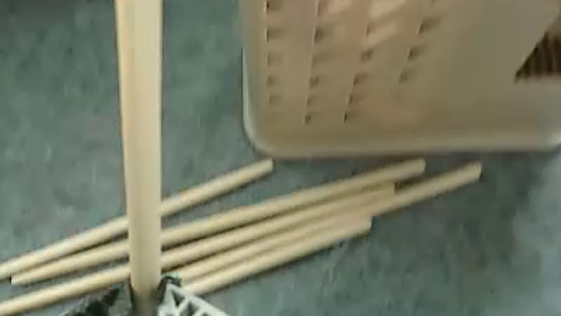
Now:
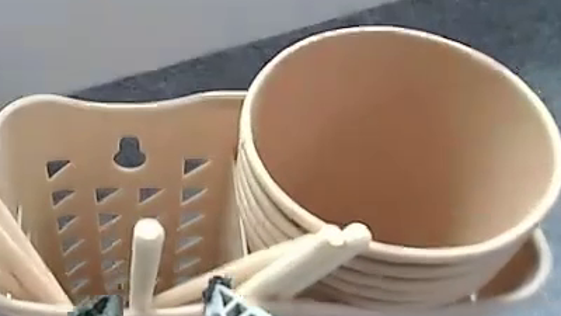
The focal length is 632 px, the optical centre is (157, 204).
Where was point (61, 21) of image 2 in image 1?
out of view
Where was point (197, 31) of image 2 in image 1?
out of view
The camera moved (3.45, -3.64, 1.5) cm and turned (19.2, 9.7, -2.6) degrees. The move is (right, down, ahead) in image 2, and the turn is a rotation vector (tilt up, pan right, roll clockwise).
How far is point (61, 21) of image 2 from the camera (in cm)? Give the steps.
In image 1: out of view, so can't triangulate
Estimated depth ≈ 38.3 cm
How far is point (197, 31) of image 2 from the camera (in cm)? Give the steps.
In image 1: out of view, so can't triangulate
Estimated depth ≈ 43.1 cm
